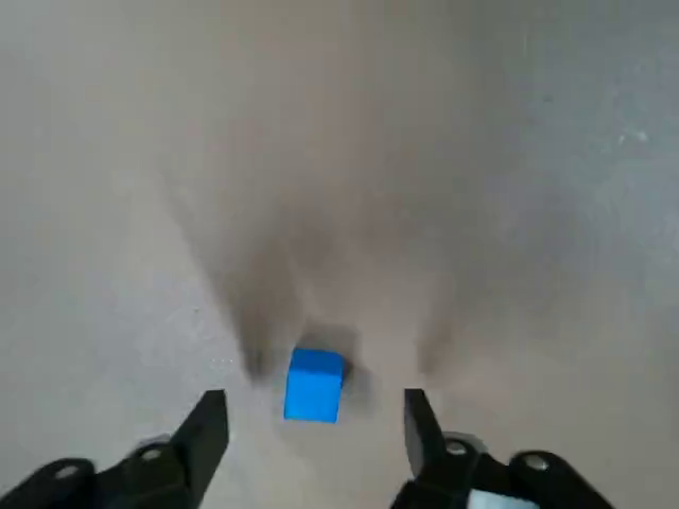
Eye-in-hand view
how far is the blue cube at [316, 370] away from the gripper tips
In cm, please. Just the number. 1.2
